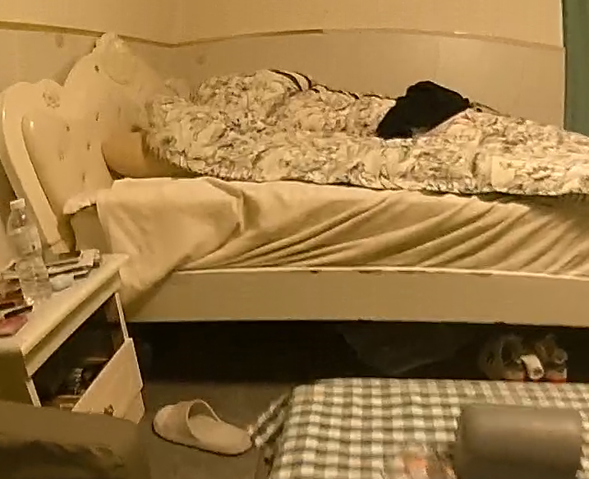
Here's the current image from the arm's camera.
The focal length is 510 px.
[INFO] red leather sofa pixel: Red leather sofa not found.
